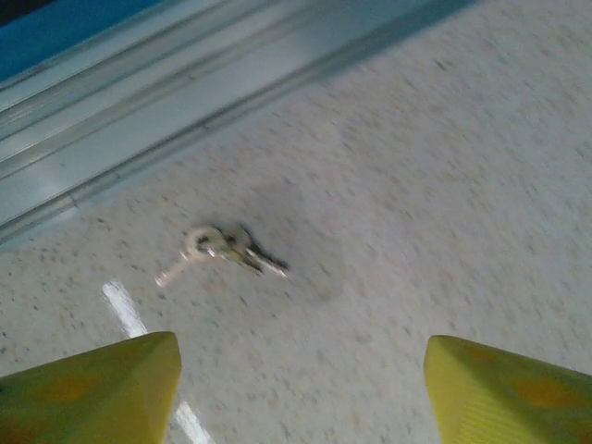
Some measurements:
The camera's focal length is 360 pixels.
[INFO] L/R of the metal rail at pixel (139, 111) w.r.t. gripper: left
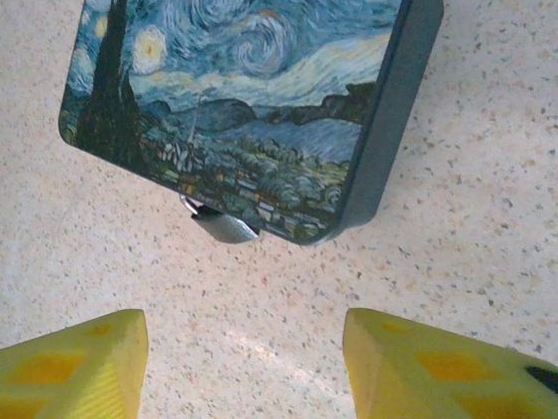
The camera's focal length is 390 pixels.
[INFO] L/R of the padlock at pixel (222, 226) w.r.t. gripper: left
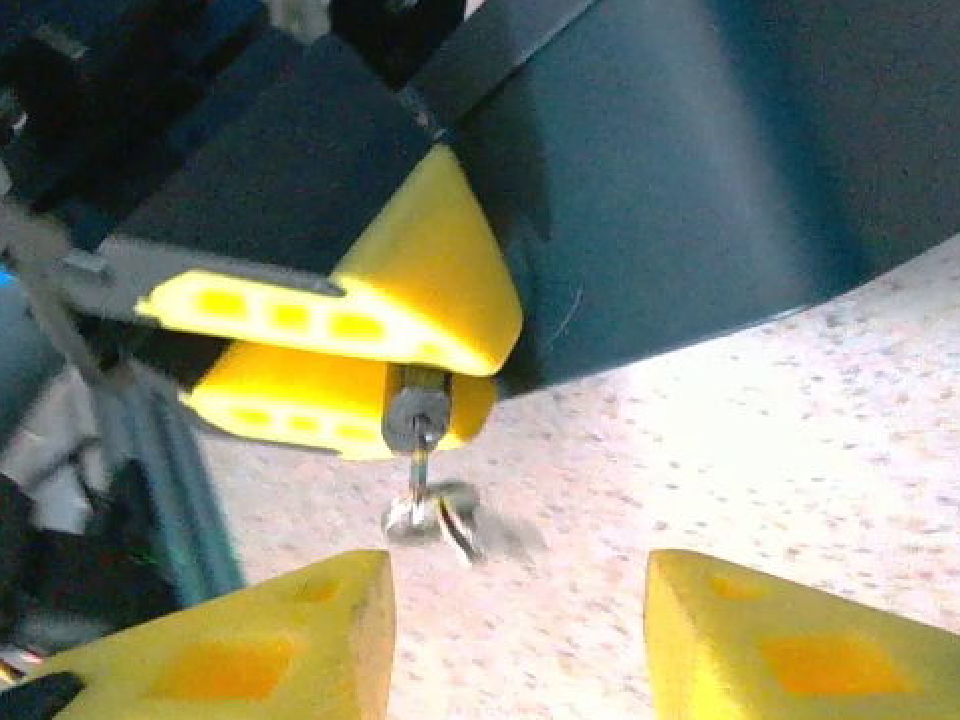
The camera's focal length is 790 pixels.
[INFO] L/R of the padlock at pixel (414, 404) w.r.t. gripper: left
